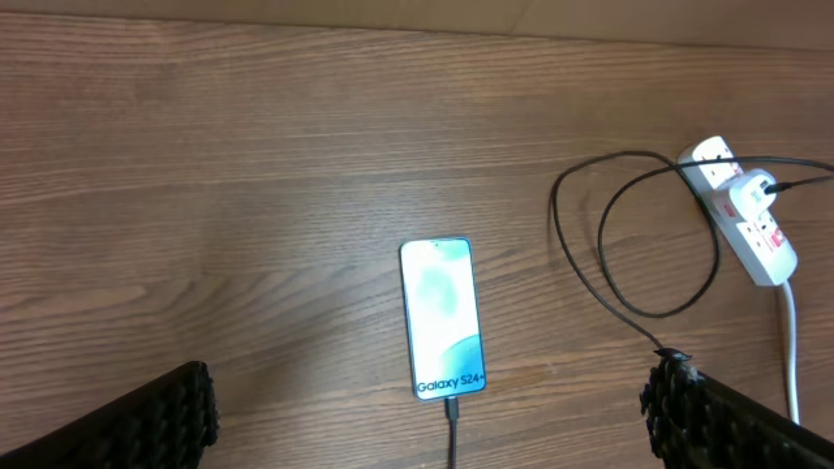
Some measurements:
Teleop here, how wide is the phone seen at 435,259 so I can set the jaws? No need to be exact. Approximately 8 cm
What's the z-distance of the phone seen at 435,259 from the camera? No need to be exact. Approximately 44 cm
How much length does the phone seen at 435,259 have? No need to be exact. Approximately 16 cm
